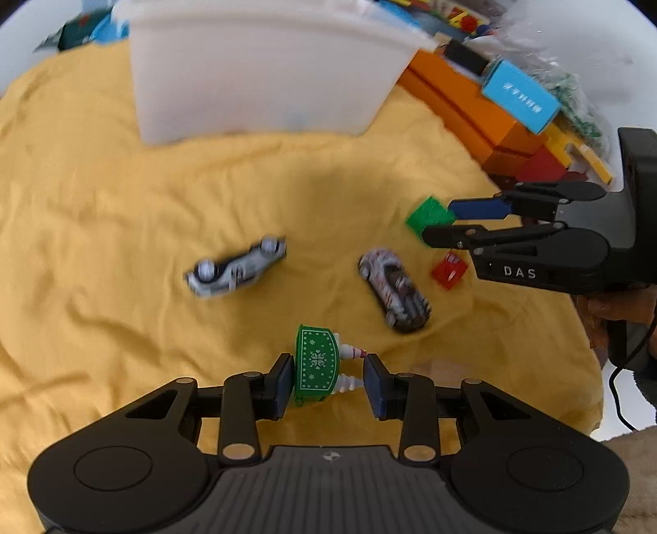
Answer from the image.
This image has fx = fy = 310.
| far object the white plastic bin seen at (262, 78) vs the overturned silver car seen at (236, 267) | The white plastic bin |
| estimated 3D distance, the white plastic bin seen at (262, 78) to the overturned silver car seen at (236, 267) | 16.3 centimetres |
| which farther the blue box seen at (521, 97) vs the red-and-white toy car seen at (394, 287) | The blue box |
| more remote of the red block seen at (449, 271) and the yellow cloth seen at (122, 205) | The red block |
